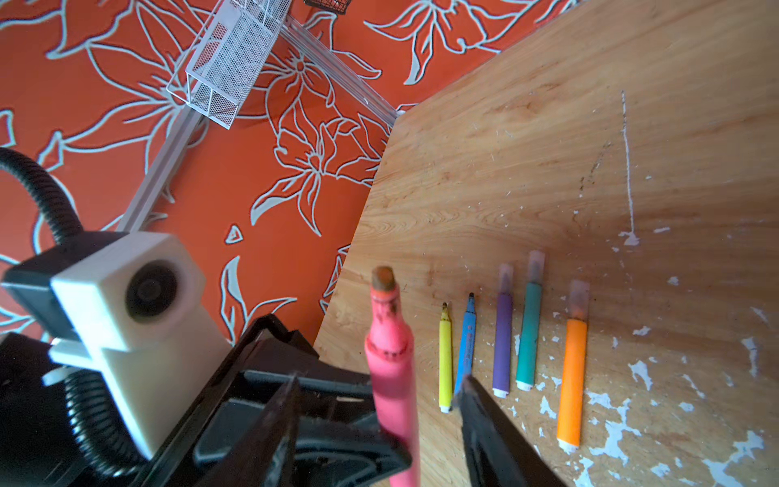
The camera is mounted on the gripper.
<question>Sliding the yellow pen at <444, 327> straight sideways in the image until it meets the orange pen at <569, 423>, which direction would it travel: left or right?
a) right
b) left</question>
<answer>a) right</answer>
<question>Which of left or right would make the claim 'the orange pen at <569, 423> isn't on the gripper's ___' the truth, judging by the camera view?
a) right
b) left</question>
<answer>b) left</answer>
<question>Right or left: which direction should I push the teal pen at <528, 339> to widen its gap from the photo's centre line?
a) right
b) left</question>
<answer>a) right</answer>
